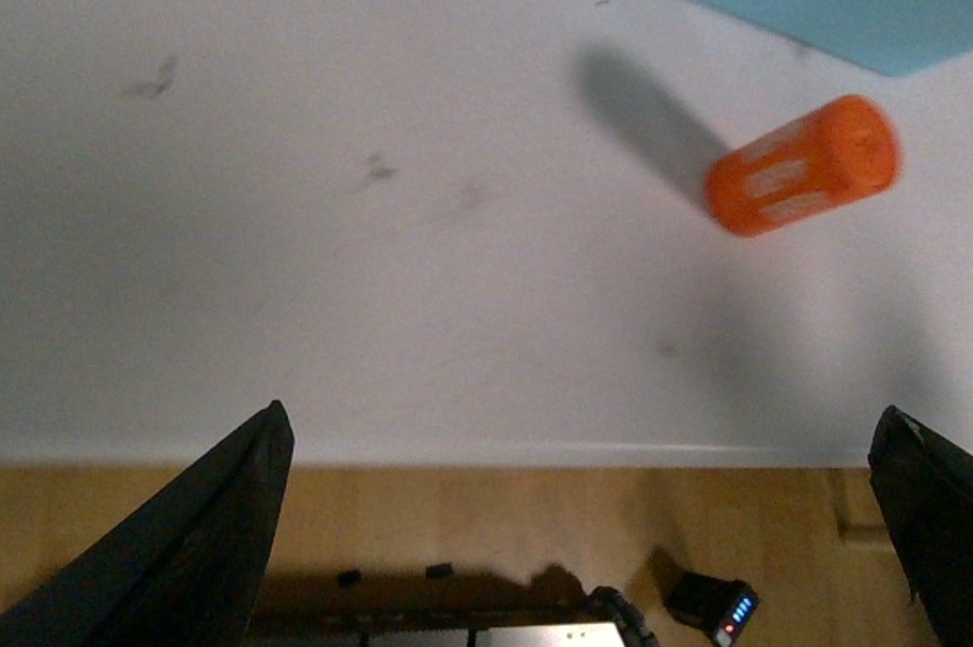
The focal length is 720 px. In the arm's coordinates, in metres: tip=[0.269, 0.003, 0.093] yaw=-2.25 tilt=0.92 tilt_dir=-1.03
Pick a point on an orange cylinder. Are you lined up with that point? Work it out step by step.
Orange cylinder: at (834, 156)
Spot straight below the gripper: (311, 461)
Gap right in the image ≈ 0.184 m
Gap up in the image ≈ 0.125 m
Image right, in the arm's axes = (cos(yaw), sin(yaw)) = (cos(-2.25), sin(-2.25)) = (-0.628, -0.778)
Image up, in the arm's axes = (-sin(yaw), cos(yaw)) = (0.778, -0.628)
Move = gap right × image right + gap up × image up = 0.184 × (-0.628, -0.778) + 0.125 × (0.778, -0.628) = (-0.018, -0.222) m
Target = tip + move = (0.269, 0.003) + (-0.018, -0.222) = (0.251, -0.219) m
Length of the move = √((-0.018)² + (-0.222)²) = 0.223 m
Lined up (within 0.02 m)? 0.223 ≥ 0.02, so no
